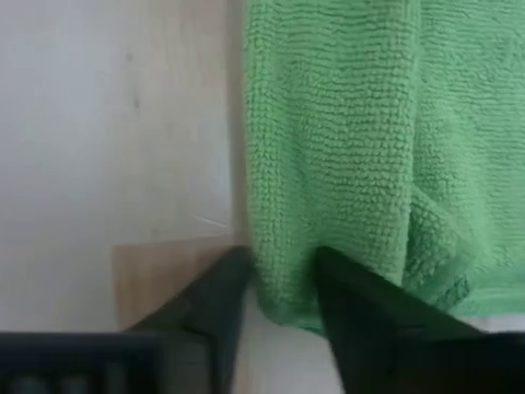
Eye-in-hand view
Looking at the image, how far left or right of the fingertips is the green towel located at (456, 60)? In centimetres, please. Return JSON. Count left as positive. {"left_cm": -6.4}
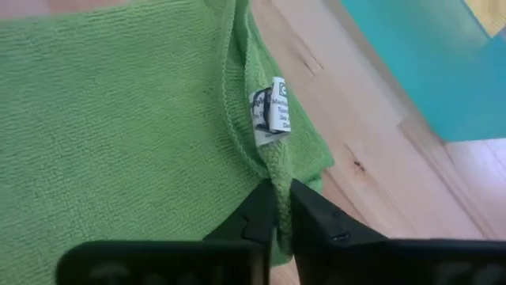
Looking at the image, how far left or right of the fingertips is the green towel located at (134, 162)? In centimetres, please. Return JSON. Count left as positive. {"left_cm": 7.2}
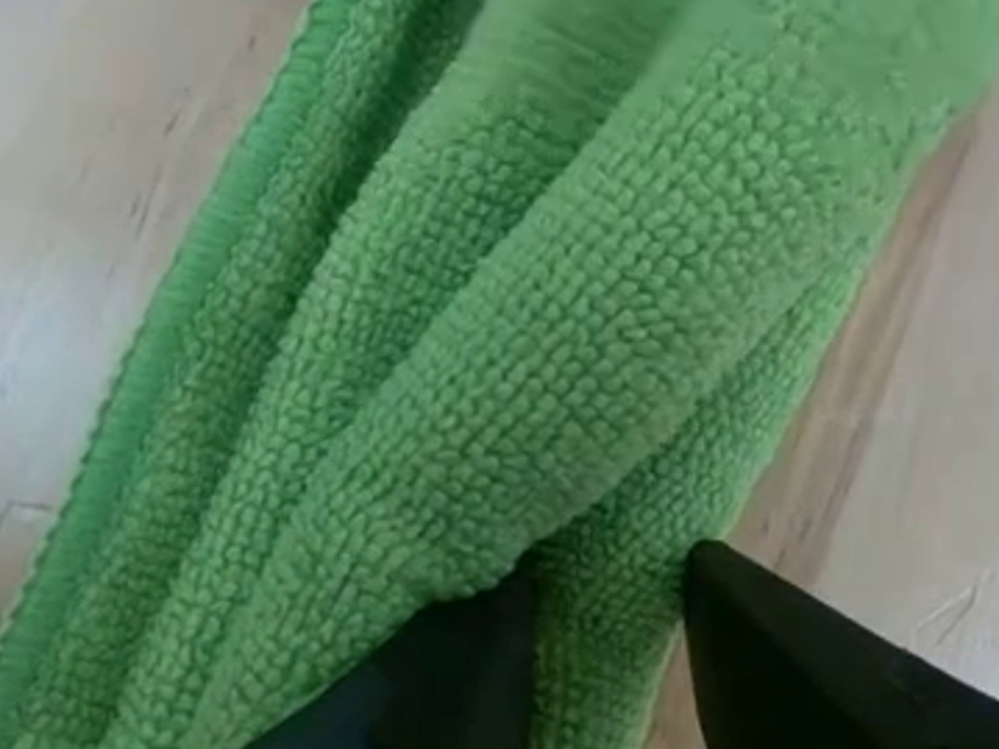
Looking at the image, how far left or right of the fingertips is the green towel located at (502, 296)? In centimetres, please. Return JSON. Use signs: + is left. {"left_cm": 1.1}
